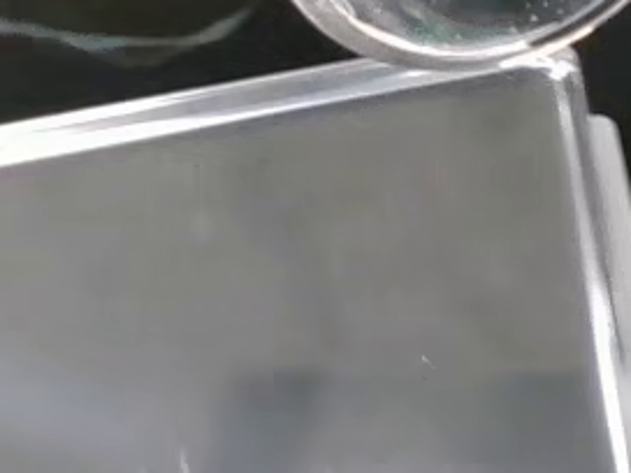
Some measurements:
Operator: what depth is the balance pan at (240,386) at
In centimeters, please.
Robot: 31.5cm
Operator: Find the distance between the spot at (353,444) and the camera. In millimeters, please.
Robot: 296mm
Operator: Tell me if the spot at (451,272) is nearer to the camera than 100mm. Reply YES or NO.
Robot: NO
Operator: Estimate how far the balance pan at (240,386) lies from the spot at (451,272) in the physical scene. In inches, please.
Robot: 2.1in
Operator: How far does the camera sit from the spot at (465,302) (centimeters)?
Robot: 31.2cm
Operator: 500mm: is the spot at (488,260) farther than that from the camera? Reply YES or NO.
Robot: NO
